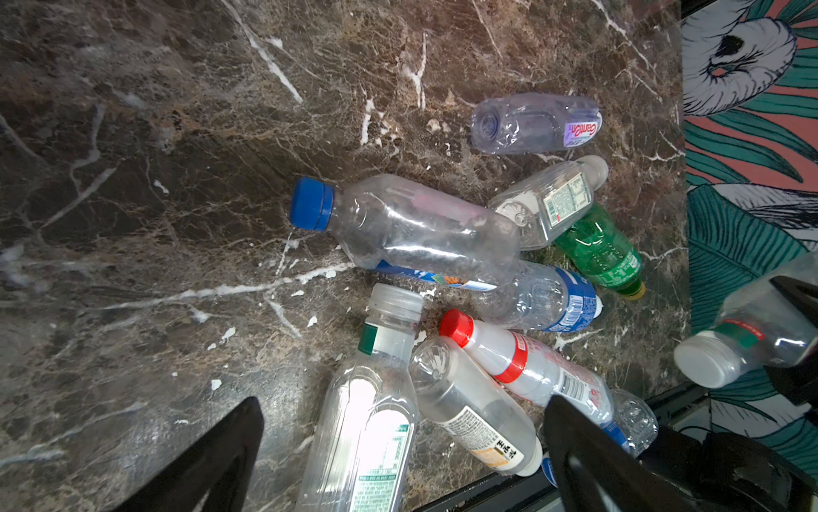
Operator: How far do the arm's fingertips sit from the red-capped bottle at (531,368) in mm? No need to be exact. Write numbers in words.
Robot: Two hundred sixteen millimetres.
Operator: How far away from the fingertips is the blue-capped bottle at (421,231) in mm? No need to be exact. Write numbers in words.
Robot: One hundred eighteen millimetres.
Operator: L/R offset to the green bottle at (597,253) from the tips in mm? No need to be exact. Write numbers in words.
Robot: Right: two hundred twenty-seven millimetres.
Operator: the depth at the green bottle at (597,253) in mm? No need to be exact. Write numbers in words.
Robot: Three hundred twenty-six millimetres.
